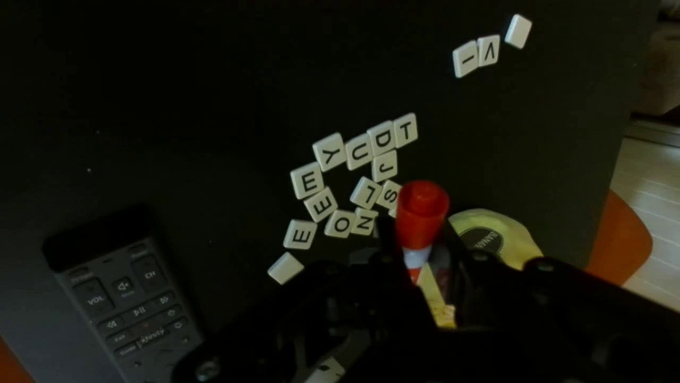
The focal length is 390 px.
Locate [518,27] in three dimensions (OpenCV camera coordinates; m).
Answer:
(0.126, -0.119, 0.279)

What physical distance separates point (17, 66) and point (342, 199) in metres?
0.174

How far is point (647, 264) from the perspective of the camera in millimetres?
921

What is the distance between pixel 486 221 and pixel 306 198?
0.162m

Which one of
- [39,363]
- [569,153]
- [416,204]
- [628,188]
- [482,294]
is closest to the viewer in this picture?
[482,294]

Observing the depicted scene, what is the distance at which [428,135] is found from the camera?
0.275m

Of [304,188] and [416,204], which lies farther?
[304,188]

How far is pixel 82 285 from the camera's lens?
0.578 feet

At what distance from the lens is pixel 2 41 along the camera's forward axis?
14.6 centimetres

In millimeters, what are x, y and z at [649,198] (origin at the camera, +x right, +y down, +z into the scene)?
(848, 11, 1080)

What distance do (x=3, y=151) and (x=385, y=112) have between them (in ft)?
0.628

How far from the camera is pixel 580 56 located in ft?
1.081

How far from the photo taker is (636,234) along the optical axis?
77.0 cm

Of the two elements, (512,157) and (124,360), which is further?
(512,157)

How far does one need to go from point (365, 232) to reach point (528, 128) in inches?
6.82

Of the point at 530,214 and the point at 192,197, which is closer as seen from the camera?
the point at 192,197

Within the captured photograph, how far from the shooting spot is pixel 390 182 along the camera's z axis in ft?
0.893

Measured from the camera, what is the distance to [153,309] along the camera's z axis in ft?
0.649

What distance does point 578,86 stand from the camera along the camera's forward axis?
34.5cm

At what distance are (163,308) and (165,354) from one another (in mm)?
29

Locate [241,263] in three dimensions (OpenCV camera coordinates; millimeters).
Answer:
(-61, 42, 236)

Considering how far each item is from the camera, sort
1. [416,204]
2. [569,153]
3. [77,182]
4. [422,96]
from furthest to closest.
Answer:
1. [569,153]
2. [422,96]
3. [77,182]
4. [416,204]

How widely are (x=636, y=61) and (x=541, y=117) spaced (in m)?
0.136
